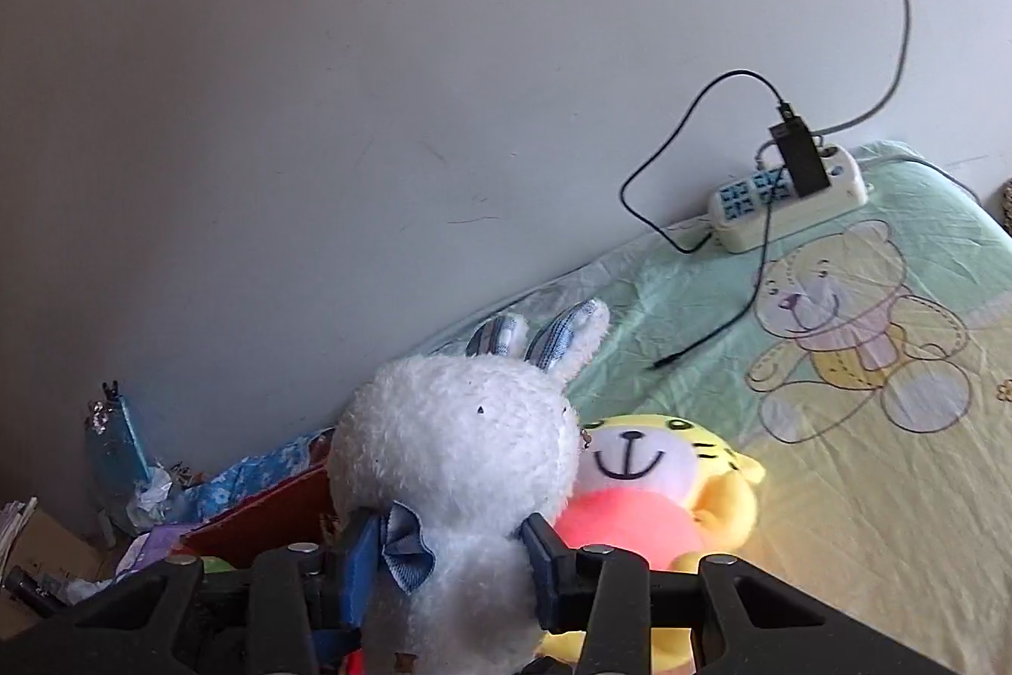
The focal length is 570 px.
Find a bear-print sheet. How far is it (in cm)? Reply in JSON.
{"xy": [848, 350], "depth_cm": 32.1}
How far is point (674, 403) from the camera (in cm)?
40.3
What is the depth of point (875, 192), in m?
0.39
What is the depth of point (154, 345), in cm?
90.1
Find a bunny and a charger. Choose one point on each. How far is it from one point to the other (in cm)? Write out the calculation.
Bunny: pixel (455, 448), depth ≈ 12.3 cm
Charger: pixel (802, 156), depth ≈ 39.0 cm
Difference across the image ≈ 36.8 cm
Depth difference = 39.0 − 12.3 = 26.7 cm
Straight-line distance = √(difference across the image² + depth difference²) = √(36.8² + 26.7²) = 45.5 cm
